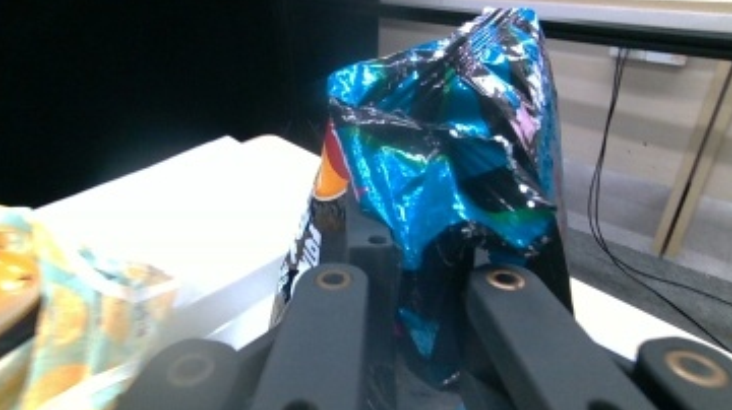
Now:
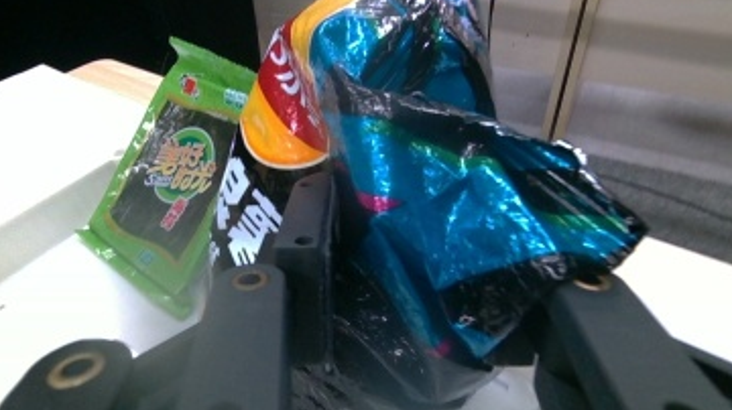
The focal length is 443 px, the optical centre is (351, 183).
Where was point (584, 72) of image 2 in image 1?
[708, 187]
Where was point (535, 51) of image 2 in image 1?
[653, 160]
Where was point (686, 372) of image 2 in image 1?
on the gripper
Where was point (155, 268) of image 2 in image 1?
hidden
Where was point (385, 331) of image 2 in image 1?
moved
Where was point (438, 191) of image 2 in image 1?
moved
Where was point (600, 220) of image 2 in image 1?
on the gripper
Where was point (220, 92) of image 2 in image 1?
hidden
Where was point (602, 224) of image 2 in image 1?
on the gripper
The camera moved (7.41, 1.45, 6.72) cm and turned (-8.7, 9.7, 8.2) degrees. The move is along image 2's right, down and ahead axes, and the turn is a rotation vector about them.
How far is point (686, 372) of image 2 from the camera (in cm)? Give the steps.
Match in image 1: it moves with the camera, so can't triangulate
Depth by eye ≈ 5.4 cm
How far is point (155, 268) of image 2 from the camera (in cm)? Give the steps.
Match in image 1: hidden, so can't triangulate
Depth by eye ≈ 25.5 cm
